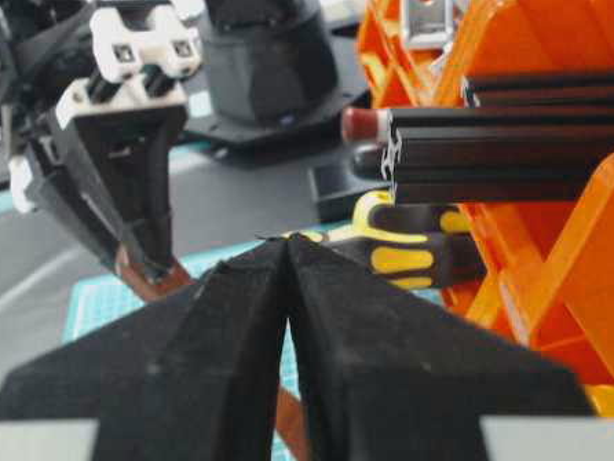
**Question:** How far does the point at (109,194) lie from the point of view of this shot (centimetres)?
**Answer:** The depth is 36.3 centimetres.

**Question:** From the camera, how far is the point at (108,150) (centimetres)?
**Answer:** 36.7 centimetres from the camera.

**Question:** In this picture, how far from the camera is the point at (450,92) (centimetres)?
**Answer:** The camera is 29.6 centimetres from the point at (450,92).

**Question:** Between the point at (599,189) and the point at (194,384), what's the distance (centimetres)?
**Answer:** ~17.3 centimetres

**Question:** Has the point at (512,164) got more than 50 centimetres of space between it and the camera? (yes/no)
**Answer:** no

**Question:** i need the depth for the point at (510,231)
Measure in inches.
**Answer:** Close to 10.6 inches.

